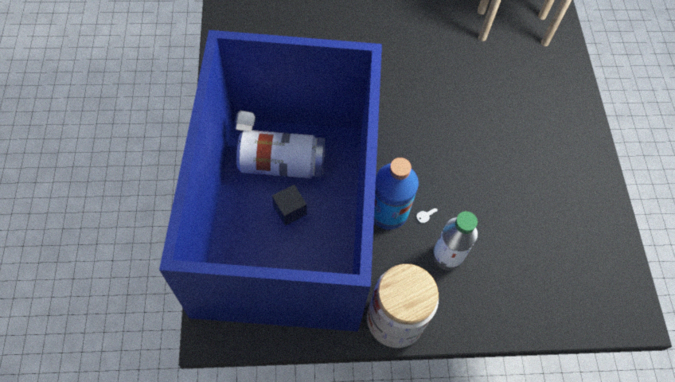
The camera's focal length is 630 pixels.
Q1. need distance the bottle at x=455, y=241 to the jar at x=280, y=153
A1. about 314 mm

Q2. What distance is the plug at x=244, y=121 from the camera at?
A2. about 1028 mm

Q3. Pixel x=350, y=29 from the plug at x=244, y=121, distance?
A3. about 340 mm

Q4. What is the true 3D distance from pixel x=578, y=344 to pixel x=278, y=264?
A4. about 484 mm

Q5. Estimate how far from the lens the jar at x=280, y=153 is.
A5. about 1020 mm

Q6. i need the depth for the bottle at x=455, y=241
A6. about 925 mm

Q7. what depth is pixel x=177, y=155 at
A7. about 1936 mm

